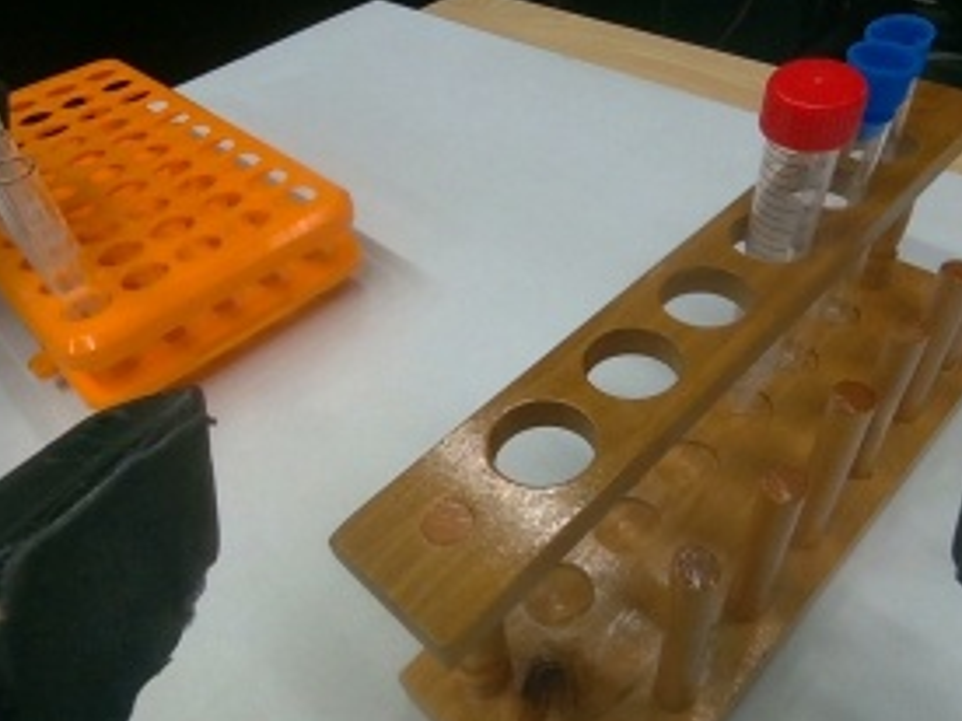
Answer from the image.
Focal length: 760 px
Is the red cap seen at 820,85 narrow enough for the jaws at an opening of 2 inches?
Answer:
Yes.
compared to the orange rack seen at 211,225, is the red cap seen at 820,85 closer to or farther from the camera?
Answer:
Closer.
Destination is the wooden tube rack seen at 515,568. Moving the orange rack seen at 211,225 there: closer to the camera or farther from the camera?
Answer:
Closer.
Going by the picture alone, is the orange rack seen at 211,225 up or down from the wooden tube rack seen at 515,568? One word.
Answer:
Up.
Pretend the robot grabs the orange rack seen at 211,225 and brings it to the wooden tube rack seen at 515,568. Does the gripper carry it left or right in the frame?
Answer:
Right.
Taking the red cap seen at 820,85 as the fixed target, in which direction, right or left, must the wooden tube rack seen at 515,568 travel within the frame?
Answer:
Right.
